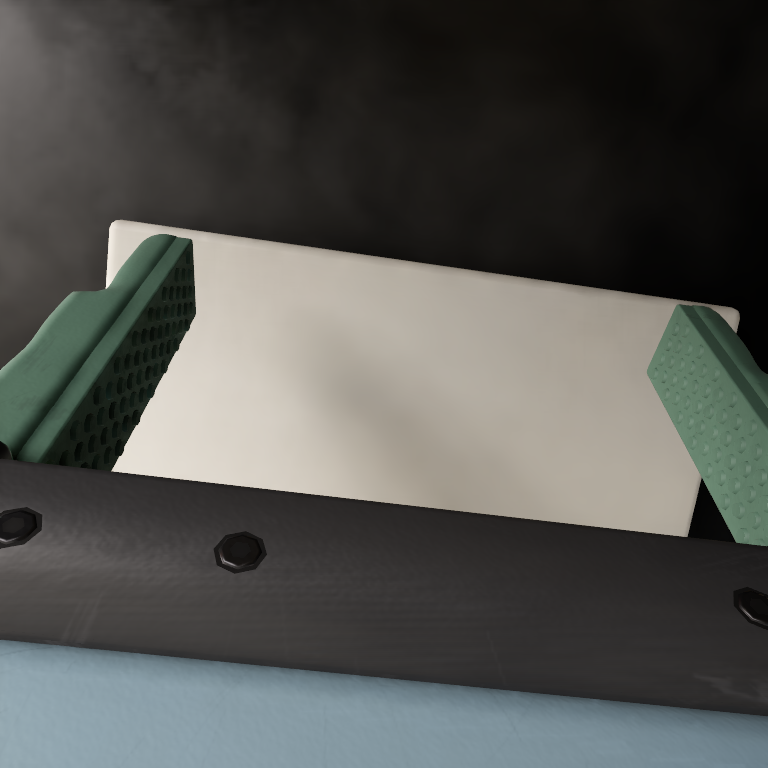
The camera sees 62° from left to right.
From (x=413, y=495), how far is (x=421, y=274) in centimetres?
6.8

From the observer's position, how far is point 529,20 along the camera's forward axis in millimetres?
194

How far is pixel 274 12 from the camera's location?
191 mm

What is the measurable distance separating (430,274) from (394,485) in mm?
66

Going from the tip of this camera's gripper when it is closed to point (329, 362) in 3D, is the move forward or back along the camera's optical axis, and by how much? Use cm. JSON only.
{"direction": "forward", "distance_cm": 4.0}

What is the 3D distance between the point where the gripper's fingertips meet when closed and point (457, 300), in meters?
0.040

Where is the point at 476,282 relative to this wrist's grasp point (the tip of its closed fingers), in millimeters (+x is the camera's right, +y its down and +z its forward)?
(16, -12, 37)

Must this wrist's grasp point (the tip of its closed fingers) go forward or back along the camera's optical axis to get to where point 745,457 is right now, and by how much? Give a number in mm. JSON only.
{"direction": "back", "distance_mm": 35}

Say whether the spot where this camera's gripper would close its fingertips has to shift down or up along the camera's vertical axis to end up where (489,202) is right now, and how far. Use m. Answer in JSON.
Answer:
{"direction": "up", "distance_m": 0.040}

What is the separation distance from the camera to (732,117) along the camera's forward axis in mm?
202

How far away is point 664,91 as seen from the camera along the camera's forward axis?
0.654ft

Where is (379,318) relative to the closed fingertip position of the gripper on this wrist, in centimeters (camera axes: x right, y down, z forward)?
(-1.3, -0.2, 3.8)

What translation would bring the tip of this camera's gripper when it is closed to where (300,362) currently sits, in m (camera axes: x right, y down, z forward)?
(-0.036, 0.011, 0.040)

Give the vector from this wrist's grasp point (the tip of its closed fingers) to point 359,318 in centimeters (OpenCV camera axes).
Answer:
(-1.9, -0.2, 3.8)

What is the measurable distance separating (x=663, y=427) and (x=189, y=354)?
147mm

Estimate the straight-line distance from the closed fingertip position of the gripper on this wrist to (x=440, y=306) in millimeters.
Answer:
39

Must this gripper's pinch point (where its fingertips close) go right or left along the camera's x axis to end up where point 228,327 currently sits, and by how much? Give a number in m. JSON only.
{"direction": "left", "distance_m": 0.057}

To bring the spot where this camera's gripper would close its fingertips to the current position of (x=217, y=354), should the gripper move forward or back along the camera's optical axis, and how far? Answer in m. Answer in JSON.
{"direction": "forward", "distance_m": 0.039}

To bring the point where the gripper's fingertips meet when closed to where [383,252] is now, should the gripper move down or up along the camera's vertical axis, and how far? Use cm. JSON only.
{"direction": "up", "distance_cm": 2.4}

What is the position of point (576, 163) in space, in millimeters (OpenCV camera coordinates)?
(61, -70, 203)
